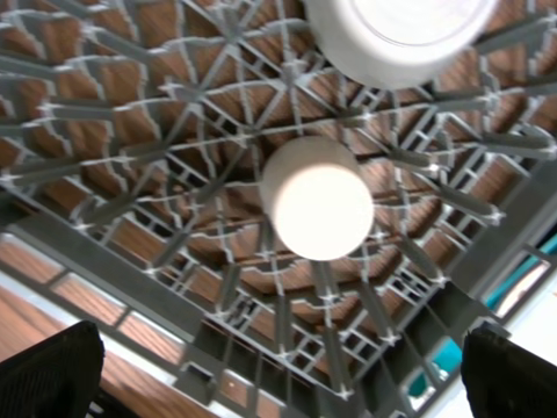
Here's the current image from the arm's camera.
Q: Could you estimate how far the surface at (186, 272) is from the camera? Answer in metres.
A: 0.33 metres
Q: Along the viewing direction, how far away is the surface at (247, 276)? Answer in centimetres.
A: 34 centimetres
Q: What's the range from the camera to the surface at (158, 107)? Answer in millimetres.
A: 301 millimetres
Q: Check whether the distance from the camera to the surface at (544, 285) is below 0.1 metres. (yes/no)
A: No
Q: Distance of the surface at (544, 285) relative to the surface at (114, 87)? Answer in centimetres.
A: 34 centimetres
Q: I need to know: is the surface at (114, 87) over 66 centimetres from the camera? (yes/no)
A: No
